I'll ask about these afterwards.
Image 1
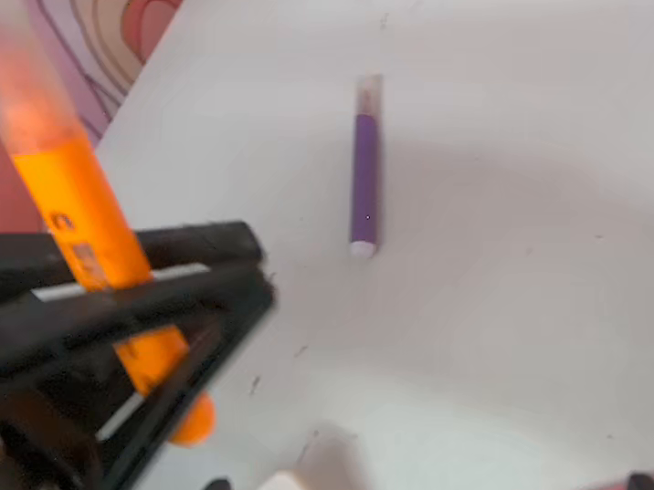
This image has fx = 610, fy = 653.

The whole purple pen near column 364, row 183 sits 0.388 m from the camera.
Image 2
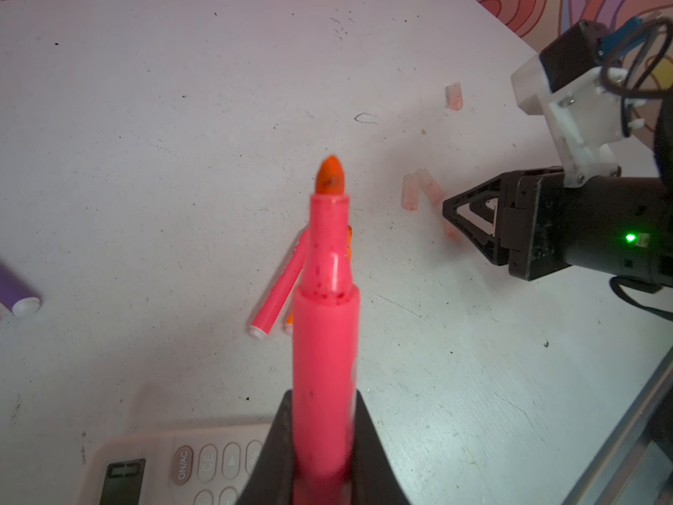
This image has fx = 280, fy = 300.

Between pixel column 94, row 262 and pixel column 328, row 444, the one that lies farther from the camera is pixel column 94, row 262.
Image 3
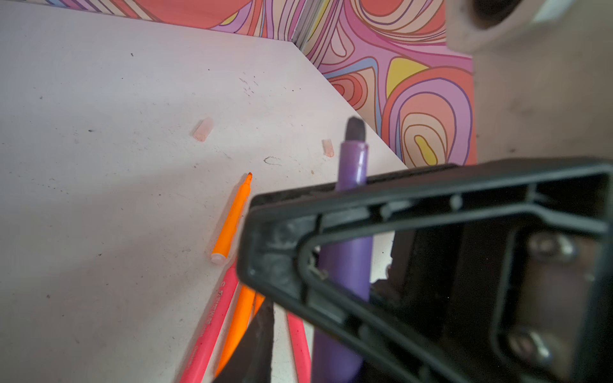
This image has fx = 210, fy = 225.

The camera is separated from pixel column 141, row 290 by 0.186 m.
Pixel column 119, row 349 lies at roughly 0.162 m from the camera.
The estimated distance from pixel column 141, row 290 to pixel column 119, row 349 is 0.039 m.
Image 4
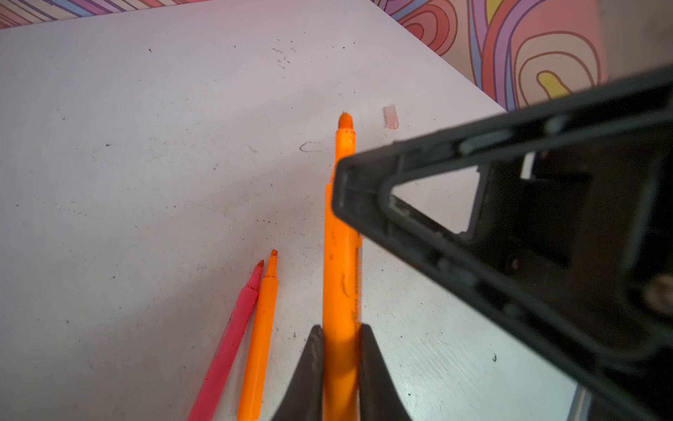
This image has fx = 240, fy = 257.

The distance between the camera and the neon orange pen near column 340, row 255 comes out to 0.086 m.
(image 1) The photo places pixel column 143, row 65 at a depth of 0.726 m.
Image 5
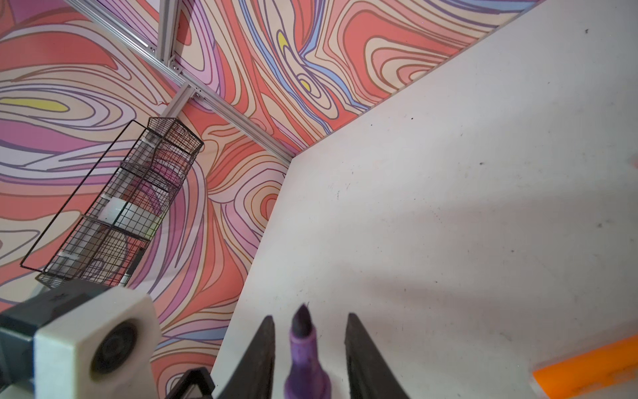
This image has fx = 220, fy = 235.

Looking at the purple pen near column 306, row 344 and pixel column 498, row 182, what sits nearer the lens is the purple pen near column 306, row 344.
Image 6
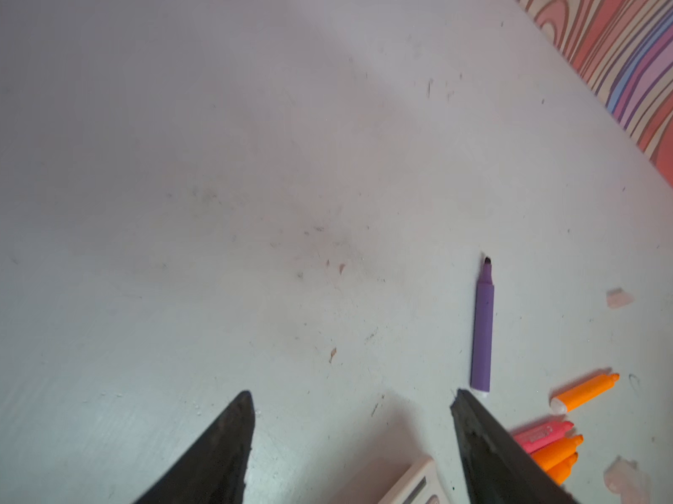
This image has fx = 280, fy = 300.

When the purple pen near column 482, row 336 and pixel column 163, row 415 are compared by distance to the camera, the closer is pixel column 163, row 415.
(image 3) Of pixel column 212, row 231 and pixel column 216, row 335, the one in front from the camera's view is pixel column 216, row 335.
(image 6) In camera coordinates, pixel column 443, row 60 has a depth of 0.292 m.
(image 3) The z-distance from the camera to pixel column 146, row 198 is 0.227 m.
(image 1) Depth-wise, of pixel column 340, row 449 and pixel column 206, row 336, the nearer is pixel column 206, row 336.
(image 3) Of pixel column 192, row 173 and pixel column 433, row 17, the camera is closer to pixel column 192, row 173.
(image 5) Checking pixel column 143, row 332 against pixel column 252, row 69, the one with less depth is pixel column 143, row 332.
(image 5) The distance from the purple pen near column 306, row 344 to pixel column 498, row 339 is 0.206 m.
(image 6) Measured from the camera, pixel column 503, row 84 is 0.320 m away.
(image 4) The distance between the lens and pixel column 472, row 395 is 0.213 m.
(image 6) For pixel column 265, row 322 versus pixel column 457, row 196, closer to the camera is pixel column 265, row 322.
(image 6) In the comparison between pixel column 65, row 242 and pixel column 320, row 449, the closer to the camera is pixel column 65, row 242.
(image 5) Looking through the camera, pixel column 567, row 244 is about 0.174 m away.
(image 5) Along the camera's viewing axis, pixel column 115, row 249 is 0.520 m out.
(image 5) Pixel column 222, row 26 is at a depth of 0.521 m.
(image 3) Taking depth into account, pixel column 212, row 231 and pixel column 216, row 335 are 0.097 m apart.
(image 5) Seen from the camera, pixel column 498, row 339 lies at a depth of 0.179 m.
